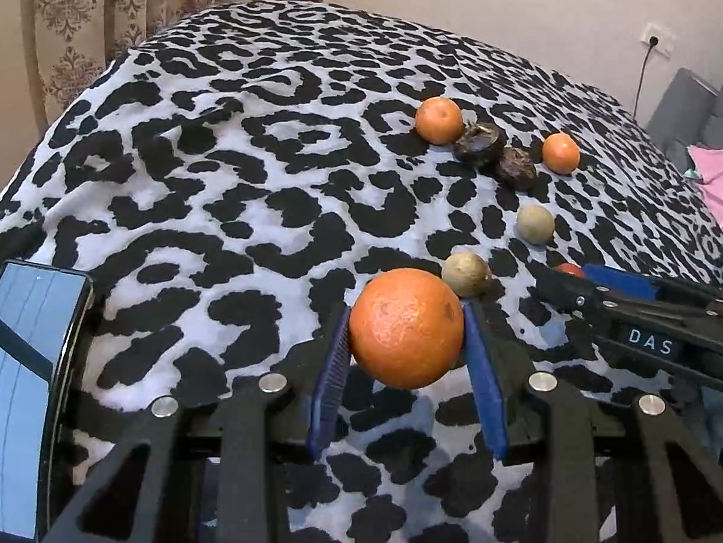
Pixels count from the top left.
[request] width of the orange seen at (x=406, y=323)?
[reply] About 3.5 centimetres
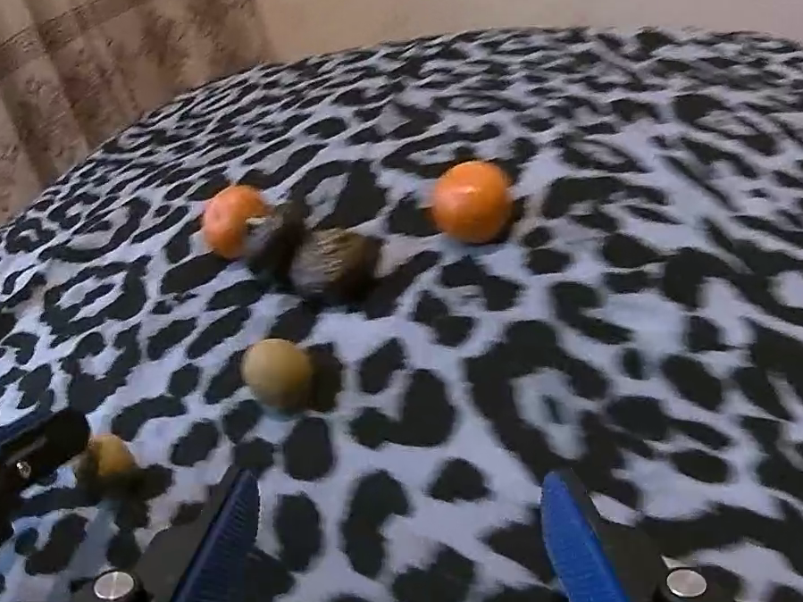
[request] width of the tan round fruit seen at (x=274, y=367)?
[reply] About 2.8 centimetres
